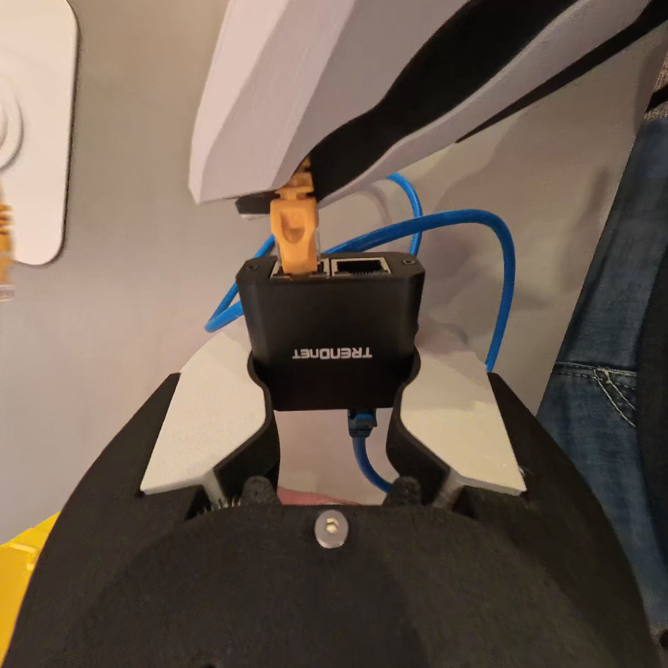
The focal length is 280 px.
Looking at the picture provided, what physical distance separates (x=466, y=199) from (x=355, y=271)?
0.194 meters

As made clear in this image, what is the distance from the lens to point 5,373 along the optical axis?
28.7 centimetres

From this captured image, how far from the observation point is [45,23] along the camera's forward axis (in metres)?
0.235

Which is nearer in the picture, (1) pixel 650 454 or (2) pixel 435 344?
(2) pixel 435 344

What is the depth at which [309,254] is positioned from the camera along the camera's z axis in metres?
0.076

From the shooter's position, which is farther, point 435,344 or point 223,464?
point 435,344

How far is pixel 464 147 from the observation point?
219mm

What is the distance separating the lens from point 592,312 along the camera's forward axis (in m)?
0.244

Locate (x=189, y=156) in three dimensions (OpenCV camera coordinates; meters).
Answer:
(-0.125, -0.153, 0.242)

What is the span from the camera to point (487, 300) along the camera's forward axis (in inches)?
9.15

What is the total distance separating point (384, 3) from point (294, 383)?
8.6 centimetres

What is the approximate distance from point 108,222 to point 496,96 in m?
0.314

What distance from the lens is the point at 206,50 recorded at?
0.751ft

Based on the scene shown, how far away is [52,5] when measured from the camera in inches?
9.15

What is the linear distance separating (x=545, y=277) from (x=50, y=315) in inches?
17.73

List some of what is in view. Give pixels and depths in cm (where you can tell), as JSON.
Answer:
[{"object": "pale board", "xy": [39, 126], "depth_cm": 24.7}, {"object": "small black switch", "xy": [331, 318], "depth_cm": 8.3}, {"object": "orange plug", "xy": [294, 240], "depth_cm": 7.4}, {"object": "blue cord", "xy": [362, 452]}]

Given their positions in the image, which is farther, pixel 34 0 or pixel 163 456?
pixel 34 0

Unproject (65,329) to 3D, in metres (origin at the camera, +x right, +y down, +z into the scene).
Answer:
(-0.262, -0.005, 0.274)
